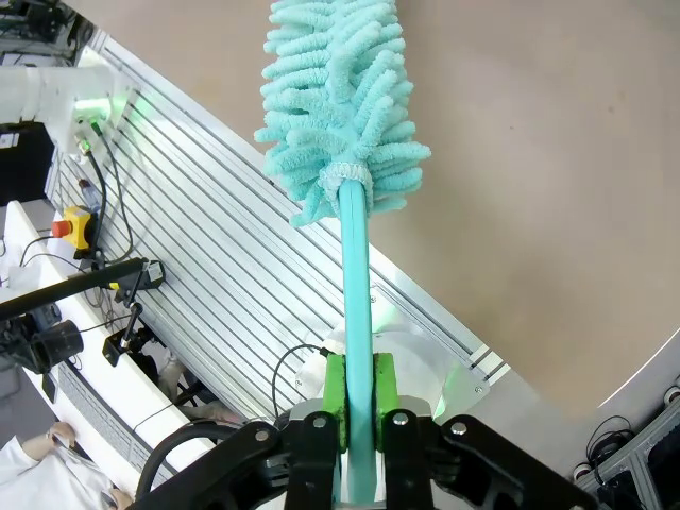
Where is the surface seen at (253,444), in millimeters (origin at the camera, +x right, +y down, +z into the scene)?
(-19, 45, 90)

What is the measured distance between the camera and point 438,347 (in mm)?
517

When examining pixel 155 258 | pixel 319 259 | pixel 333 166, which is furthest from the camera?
pixel 155 258

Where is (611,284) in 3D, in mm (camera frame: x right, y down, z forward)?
(264, 17, 294)

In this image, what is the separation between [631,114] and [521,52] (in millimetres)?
115

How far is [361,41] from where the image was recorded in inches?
5.52

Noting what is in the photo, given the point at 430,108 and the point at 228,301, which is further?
the point at 228,301

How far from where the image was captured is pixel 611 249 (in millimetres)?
288

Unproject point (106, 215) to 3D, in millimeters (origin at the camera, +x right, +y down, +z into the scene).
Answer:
(-448, -102, 694)

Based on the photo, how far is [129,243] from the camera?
71.4 centimetres

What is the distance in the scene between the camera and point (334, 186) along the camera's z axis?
14.2 centimetres

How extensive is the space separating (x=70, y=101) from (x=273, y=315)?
51.2cm

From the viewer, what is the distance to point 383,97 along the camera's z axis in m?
0.139

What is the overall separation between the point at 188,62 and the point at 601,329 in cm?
57.4

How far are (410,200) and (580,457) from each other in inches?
50.24

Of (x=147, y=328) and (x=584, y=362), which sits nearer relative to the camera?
(x=584, y=362)

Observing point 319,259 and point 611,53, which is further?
point 319,259

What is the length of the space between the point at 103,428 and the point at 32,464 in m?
0.462

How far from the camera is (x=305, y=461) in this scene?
0.274ft

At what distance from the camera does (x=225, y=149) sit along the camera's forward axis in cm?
57.0

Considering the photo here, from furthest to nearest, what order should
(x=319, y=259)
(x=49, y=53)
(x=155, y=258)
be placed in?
(x=49, y=53) > (x=155, y=258) > (x=319, y=259)

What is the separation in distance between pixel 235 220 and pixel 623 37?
57.2 centimetres

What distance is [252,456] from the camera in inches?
3.40
